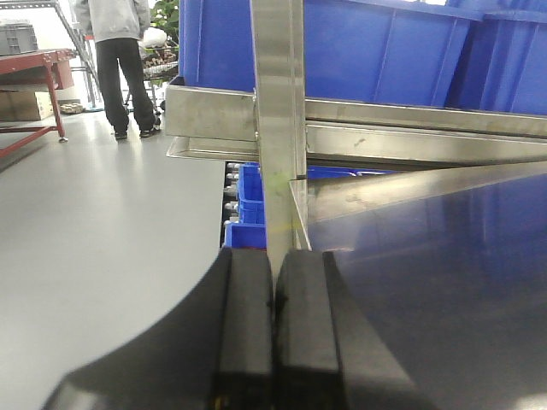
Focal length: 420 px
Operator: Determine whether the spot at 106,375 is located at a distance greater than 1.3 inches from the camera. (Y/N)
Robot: Y
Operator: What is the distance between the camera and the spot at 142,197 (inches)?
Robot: The spot at 142,197 sits about 89.6 inches away.
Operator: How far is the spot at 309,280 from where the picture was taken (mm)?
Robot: Somewhere near 98 millimetres.
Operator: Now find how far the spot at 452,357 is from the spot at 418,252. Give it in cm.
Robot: About 12.9 centimetres.
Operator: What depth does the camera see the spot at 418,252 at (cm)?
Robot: Around 37.0 centimetres.
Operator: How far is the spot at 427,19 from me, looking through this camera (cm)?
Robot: I'd say 64.4 centimetres.
